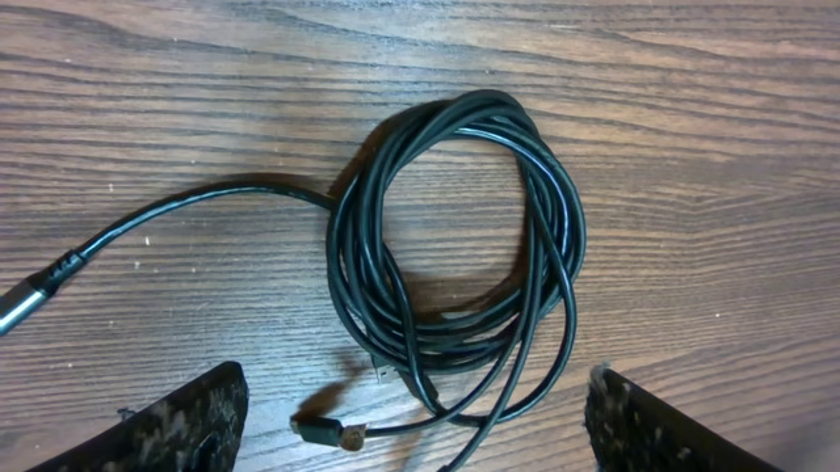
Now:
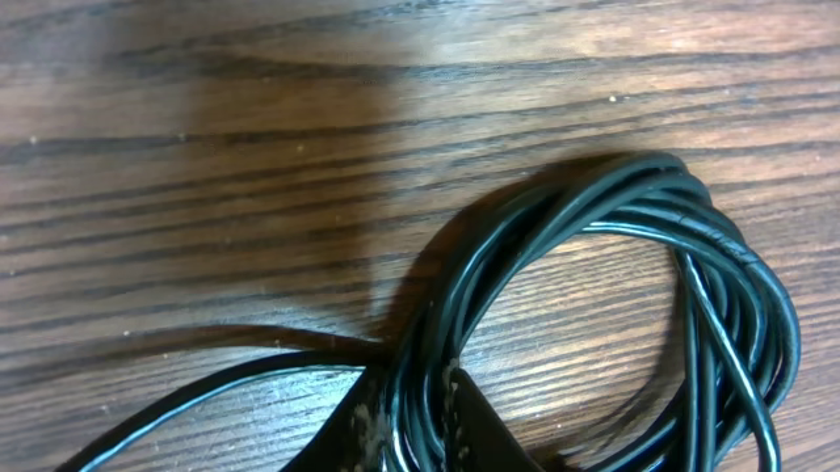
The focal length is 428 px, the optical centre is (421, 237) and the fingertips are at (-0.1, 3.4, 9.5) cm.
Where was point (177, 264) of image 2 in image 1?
[232, 123]
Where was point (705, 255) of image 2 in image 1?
[531, 159]
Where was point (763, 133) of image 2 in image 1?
[580, 108]
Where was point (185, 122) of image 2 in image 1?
[253, 43]
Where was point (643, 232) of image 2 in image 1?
[496, 139]
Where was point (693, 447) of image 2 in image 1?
[527, 302]
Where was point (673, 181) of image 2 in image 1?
[514, 113]
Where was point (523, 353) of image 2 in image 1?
[431, 230]
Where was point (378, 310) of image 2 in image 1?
[338, 176]
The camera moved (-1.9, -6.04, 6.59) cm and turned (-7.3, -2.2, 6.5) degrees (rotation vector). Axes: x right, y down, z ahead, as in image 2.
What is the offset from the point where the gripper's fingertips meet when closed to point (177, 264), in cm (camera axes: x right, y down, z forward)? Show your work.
Same point in image 1: (232, 123)
Lens distortion: small
Without the rotation = (232, 123) rotated by (7.3, 2.2, -6.5) degrees = (229, 87)
Disparity in y = 87 − 264 = -177 px
Pixels from centre = 87 − 237 = -150 px
Depth = (focal length × move down − pixels from centre × move ahead) ÷ disparity = (428 × (-6.04) − (-150) × 6.59) ÷ (-177) = (-2585.12 − (-988.5)) ÷ (-177) = -1596.62 ÷ (-177) = 9.0 cm
Right of the camera = (x − centre x) × depth ÷ focal length = (177 − 421) × 9.0 ÷ 428 = -5.1 cm
Down from the camera = (y − centre y) × depth ÷ focal length = (264 − 237) × 9.0 ÷ 428 = 0.6 cm
From the fingertips = (right, down, depth) − fingertips = (-5.1, 0.6, 9.0) − (-0.1, 3.4, 9.5) = (-5.0, -2.8, -0.5) cm
Between the fingers? no
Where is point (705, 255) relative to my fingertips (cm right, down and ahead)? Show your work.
Same point in image 1: (531, 159)
Lens distortion: small
Without the rotation = (531, 159) rotated by (7.3, 2.2, -6.5) degrees = (540, 86)
Disparity in y = 86 − 255 = -169 px
Pixels from centre = 86 − 237 = -151 px
Depth = (focal length × move down − pixels from centre × move ahead) ÷ disparity = (428 × (-6.04) − (-151) × 6.59) ÷ (-169) = (-2585.12 − (-995.09)) ÷ (-169) = -1590.03 ÷ (-169) = 9.4 cm
Right of the camera = (x − centre x) × depth ÷ focal length = (705 − 421) × 9.4 ÷ 428 = 6.2 cm
Down from the camera = (y − centre y) × depth ÷ focal length = (255 − 237) × 9.4 ÷ 428 = 0.4 cm
From the fingertips = (right, down, depth) − fingertips = (6.2, 0.4, 9.4) − (-0.1, 3.4, 9.5) = (6.3, -3.0, -0.1) cm
Between the fingers? no
